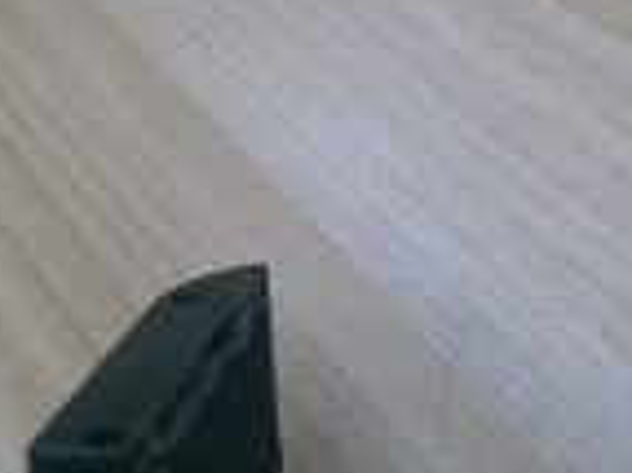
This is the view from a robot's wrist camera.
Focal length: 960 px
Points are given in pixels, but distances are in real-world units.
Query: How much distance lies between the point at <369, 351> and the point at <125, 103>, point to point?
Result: 51 mm
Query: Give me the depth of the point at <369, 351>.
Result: 115 mm
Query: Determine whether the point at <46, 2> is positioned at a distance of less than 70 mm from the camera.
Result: no
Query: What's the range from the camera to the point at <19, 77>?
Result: 142 mm
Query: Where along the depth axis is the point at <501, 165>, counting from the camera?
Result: 128 mm
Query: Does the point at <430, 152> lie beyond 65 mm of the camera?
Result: yes
